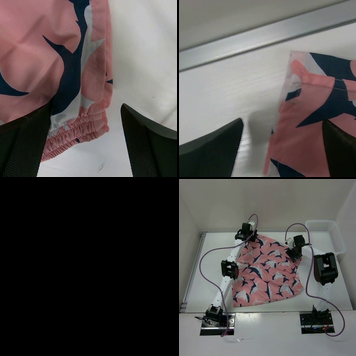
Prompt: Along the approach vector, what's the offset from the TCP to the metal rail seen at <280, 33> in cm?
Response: Roughly 7.7 centimeters.

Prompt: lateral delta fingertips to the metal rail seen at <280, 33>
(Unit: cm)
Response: 0.3 centimeters to the left to line up with the metal rail seen at <280, 33>.

